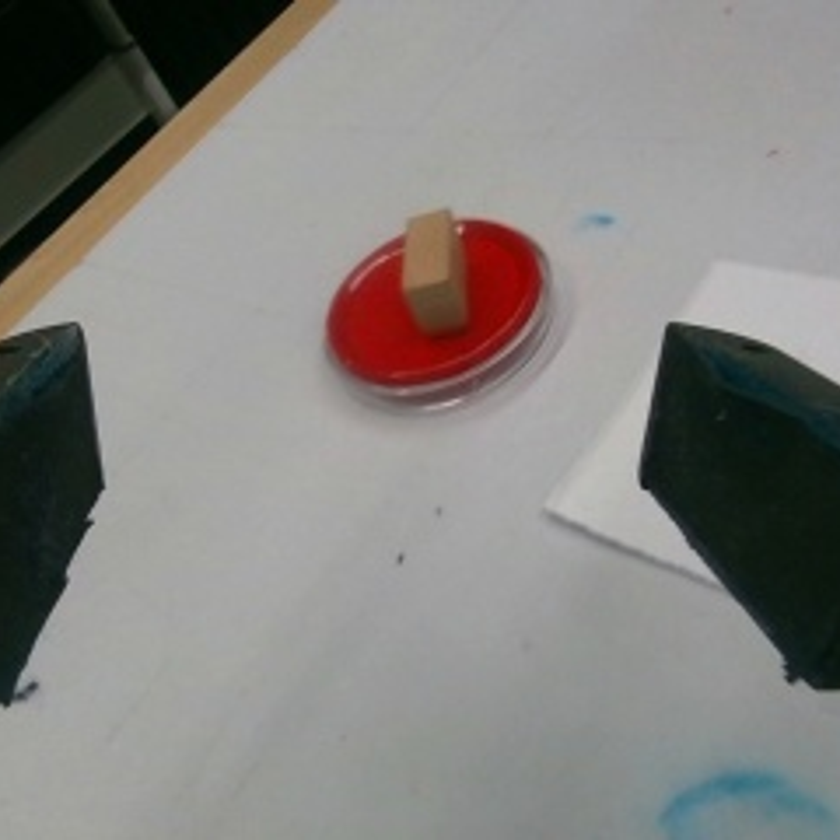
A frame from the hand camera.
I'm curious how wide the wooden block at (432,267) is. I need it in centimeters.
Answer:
1.9 centimeters
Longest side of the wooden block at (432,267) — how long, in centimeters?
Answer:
4.0 centimeters
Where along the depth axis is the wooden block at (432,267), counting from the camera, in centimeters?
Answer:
23.2 centimeters
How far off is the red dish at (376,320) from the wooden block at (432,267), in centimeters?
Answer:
3.8 centimeters
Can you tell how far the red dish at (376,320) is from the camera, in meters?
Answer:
0.266 meters
